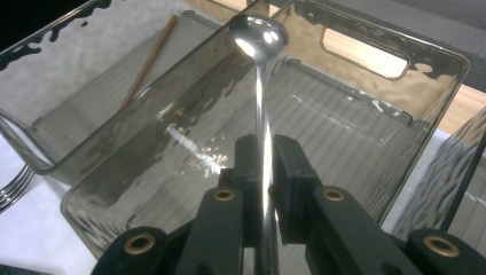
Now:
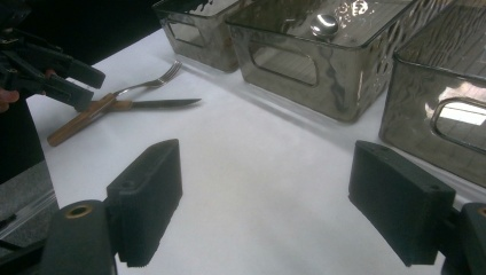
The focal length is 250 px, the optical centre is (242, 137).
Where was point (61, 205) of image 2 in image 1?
out of view
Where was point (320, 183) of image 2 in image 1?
out of view
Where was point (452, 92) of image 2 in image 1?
out of view
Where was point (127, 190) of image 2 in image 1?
on the gripper
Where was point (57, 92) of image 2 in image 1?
out of view
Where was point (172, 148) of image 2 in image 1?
on the gripper
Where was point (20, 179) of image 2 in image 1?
out of view
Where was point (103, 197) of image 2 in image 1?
out of view
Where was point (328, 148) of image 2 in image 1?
out of view
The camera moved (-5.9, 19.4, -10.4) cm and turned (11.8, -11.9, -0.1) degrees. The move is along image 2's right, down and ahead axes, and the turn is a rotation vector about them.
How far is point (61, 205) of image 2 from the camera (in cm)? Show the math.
In image 1: out of view, so can't triangulate
Depth by eye ≈ 24.4 cm
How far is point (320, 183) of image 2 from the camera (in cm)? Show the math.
In image 1: out of view, so can't triangulate
Depth by eye ≈ 19.4 cm
